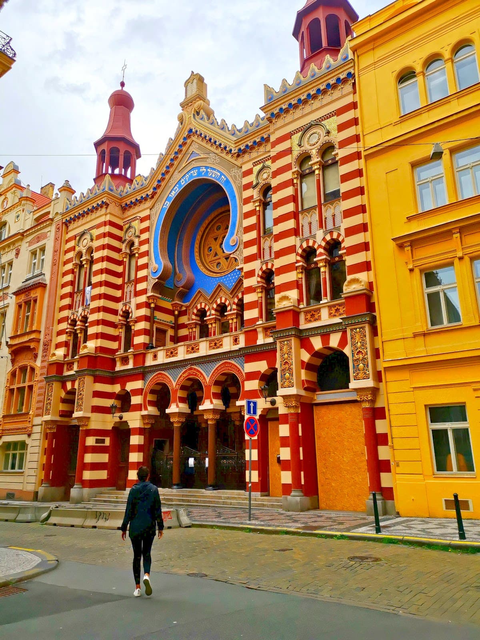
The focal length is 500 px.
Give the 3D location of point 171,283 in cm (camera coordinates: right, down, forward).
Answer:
(-367, -193, 2661)

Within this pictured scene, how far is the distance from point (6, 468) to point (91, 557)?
22792 mm

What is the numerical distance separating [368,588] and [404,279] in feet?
35.4

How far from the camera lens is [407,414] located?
15.1 m

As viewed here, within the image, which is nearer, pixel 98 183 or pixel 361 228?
pixel 361 228

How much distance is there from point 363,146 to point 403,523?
494 inches

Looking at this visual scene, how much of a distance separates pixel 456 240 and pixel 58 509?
1532 centimetres

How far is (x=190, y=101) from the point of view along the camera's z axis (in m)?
27.4

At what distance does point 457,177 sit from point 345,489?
10839mm

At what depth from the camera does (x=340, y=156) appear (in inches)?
764

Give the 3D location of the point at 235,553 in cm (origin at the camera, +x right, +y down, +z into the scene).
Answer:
(-9, 477, 1023)

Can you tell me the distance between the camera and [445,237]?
1526 cm

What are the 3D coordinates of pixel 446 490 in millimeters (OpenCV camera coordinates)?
(5746, 4734, 13914)

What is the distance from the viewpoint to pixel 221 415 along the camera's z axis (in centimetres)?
2459

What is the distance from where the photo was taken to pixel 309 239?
64.6 ft

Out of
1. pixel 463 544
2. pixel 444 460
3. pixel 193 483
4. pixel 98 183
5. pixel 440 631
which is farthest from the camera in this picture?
pixel 98 183

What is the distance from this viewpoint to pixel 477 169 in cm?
1527

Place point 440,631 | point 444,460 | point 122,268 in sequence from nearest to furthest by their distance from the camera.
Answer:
point 440,631, point 444,460, point 122,268

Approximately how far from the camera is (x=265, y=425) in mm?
20016

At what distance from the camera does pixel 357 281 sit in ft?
56.2

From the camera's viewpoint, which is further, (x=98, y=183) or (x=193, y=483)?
(x=98, y=183)

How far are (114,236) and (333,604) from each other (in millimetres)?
25251
